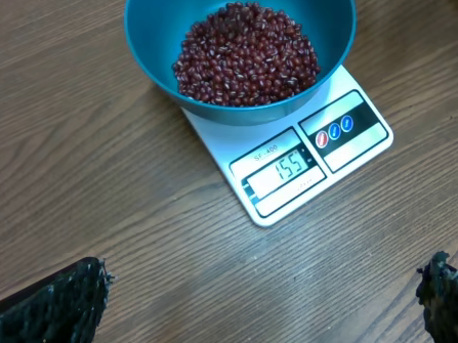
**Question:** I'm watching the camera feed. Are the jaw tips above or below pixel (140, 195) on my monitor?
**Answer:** The jaw tips appear below pixel (140, 195) in the picture.

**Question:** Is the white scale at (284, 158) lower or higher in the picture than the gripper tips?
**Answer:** The white scale at (284, 158) is higher in the picture.

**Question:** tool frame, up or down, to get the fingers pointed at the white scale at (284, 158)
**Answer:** Move down.

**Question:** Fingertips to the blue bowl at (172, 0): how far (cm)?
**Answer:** The blue bowl is 26.3 centimeters away.

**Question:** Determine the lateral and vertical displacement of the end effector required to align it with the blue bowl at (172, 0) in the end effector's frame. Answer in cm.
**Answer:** Move 8.2 centimeters to the left and 7.0 centimeters up.

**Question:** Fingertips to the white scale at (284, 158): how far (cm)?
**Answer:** The white scale is 19.9 centimeters away.

